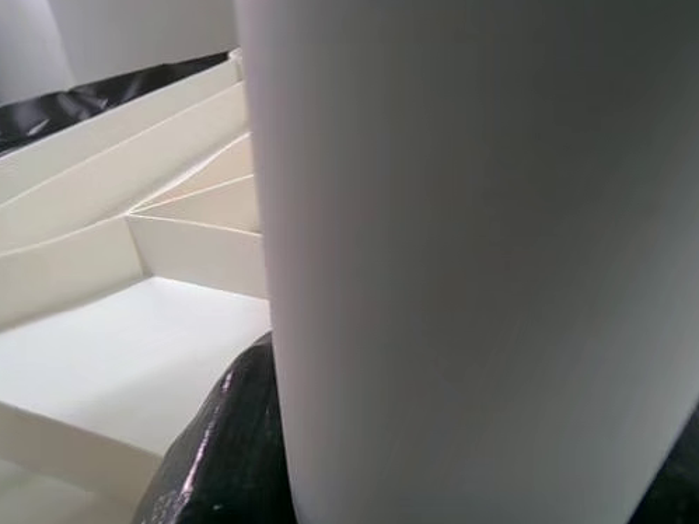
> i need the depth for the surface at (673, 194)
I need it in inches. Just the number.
1.8
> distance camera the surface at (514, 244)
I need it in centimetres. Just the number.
5.0
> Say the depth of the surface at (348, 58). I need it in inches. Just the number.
1.9
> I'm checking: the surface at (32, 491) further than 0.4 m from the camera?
no
